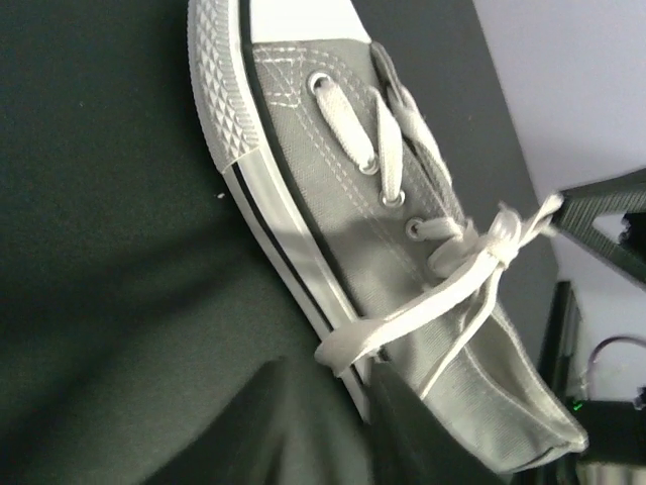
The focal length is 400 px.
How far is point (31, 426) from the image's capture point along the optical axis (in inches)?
3.51

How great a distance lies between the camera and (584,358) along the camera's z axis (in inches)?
24.04

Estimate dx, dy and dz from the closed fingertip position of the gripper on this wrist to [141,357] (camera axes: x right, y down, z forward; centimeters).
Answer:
(-5.2, -0.2, 1.5)

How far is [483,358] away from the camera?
172 millimetres

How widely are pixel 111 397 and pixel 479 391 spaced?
13.9cm

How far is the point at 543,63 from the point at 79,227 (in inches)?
26.82

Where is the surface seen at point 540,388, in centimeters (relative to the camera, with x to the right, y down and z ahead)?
(9.2, 6.1, 16.7)

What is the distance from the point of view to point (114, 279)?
11.0cm

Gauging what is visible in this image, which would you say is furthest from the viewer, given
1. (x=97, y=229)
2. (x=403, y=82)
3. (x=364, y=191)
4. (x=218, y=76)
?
(x=403, y=82)

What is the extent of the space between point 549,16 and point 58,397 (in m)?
0.718

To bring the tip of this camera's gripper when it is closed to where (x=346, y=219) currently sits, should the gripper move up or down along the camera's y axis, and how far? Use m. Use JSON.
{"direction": "up", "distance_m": 0.042}

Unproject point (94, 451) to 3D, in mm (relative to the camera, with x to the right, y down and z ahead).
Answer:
(-57, 51, 97)

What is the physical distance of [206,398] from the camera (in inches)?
4.85

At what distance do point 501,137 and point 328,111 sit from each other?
0.436 meters

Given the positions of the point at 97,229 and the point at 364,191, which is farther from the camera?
the point at 364,191

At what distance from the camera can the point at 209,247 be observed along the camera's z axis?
0.136 m

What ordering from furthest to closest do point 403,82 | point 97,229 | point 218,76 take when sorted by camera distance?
point 403,82 → point 218,76 → point 97,229

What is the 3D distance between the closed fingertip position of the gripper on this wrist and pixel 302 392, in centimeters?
6.4

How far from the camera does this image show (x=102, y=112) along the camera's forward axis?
0.117 meters

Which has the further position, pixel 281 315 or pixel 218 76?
pixel 281 315

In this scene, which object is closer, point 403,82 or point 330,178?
point 330,178

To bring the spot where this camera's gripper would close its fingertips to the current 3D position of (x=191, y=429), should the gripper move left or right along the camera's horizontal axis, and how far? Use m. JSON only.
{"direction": "left", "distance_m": 0.040}

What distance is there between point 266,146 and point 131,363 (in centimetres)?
7.8

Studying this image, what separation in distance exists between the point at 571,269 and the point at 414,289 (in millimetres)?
636

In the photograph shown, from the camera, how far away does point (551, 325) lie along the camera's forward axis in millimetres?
522

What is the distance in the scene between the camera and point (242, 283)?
143 mm

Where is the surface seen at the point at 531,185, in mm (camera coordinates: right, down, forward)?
(310, -89, 587)
